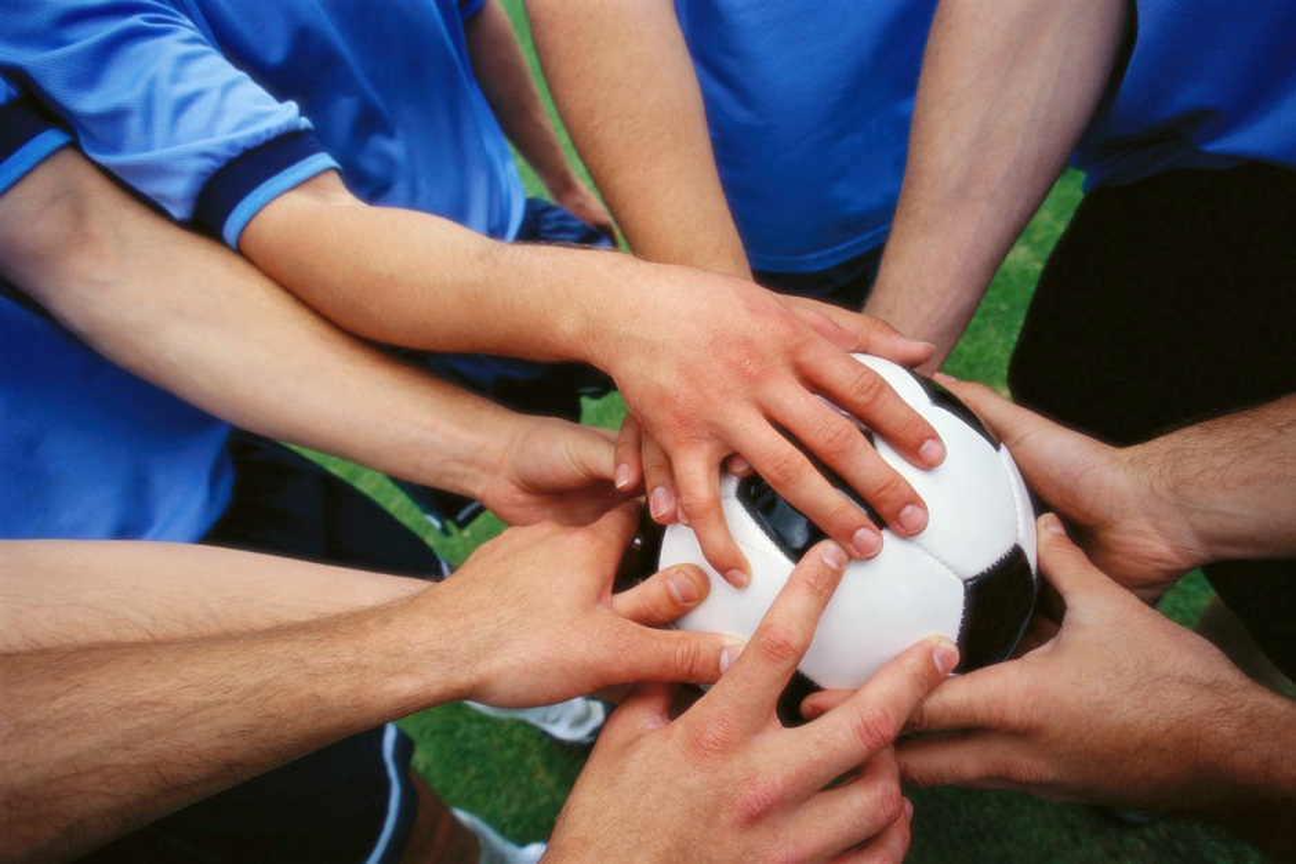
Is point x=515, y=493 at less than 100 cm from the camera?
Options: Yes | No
Yes
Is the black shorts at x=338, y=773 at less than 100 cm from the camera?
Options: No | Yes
Yes
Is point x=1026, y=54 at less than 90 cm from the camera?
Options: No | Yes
Yes
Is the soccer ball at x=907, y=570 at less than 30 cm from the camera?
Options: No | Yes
No
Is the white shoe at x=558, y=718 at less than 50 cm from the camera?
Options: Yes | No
No
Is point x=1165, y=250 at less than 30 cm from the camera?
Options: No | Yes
No
